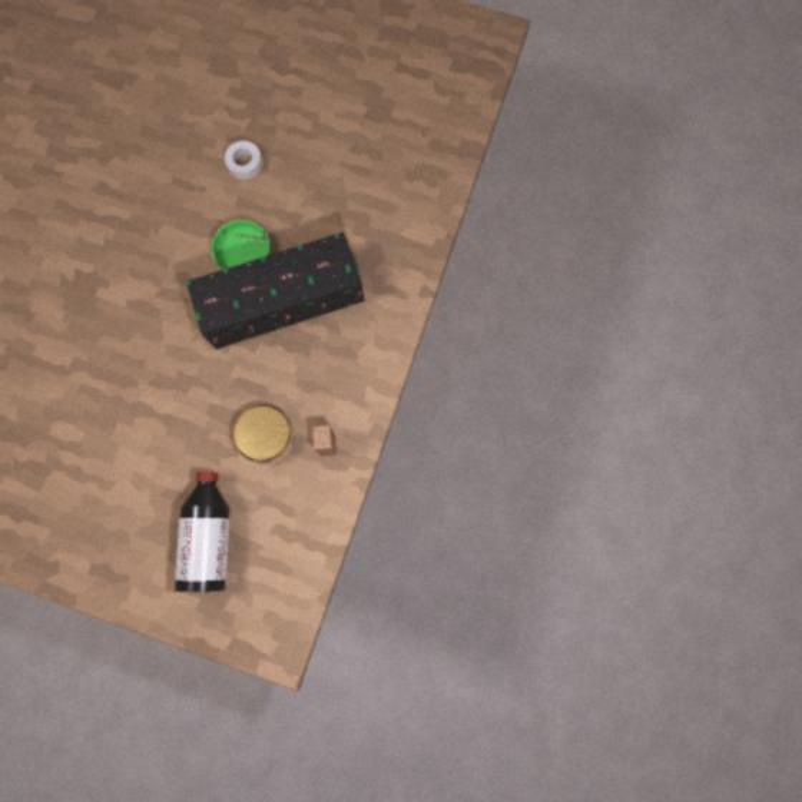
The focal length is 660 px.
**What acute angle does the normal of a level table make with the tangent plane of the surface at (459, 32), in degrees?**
90

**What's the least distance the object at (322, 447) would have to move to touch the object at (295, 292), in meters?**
0.178

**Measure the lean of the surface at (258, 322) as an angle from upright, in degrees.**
1

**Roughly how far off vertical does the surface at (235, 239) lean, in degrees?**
89

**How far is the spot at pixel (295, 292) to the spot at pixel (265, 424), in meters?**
0.194

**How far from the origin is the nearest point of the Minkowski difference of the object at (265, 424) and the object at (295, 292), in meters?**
0.111

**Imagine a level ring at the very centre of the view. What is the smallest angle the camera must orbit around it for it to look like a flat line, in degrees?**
78

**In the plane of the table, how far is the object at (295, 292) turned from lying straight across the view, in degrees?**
19

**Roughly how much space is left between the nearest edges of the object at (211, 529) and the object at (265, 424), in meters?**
0.040

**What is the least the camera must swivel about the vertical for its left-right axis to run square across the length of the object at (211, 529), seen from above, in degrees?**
0

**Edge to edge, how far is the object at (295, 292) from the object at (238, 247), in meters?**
0.010

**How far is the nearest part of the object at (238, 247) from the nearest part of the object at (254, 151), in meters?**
0.084

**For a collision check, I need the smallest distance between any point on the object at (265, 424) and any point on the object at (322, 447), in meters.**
0.036

